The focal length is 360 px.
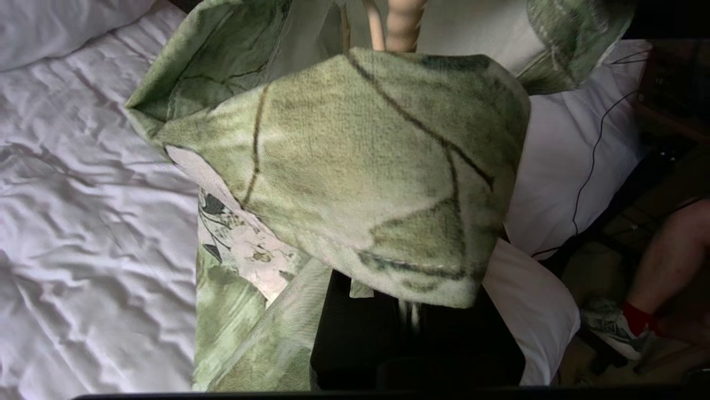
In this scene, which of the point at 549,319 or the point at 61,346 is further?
the point at 549,319

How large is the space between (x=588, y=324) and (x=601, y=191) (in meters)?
0.469

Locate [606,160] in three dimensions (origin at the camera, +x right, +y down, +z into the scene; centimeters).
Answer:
(69.4, -12.2, 97.5)

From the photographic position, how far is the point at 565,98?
1006mm

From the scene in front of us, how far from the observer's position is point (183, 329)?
1.392ft

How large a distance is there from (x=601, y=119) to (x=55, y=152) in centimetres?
123.5

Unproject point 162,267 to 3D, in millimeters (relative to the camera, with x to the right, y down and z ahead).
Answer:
(-253, 82, 470)

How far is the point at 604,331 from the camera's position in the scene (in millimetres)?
1140

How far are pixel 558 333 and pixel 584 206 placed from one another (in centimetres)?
64.2

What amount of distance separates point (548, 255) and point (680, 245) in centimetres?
35.5

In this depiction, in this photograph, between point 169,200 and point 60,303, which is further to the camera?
point 169,200

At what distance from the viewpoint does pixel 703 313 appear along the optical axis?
945mm

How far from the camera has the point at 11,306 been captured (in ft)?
1.307

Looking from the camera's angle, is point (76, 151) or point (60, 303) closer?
point (60, 303)

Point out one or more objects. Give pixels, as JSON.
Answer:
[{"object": "shirt", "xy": [355, 172]}, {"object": "hanger", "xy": [405, 23]}]

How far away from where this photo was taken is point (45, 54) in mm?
677

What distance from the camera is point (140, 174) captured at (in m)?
0.559

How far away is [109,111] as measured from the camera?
63.4cm
